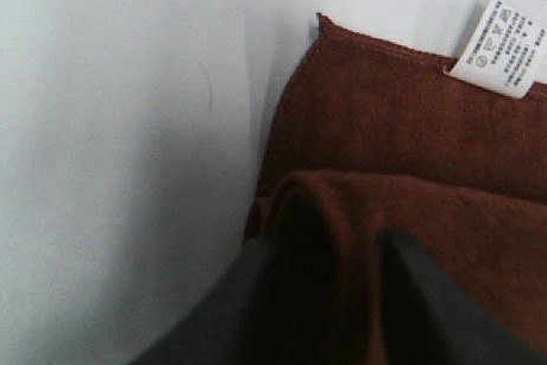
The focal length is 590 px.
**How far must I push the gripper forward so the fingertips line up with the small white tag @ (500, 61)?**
About 8.7 centimetres along the axis.

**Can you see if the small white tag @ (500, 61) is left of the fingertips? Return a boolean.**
false

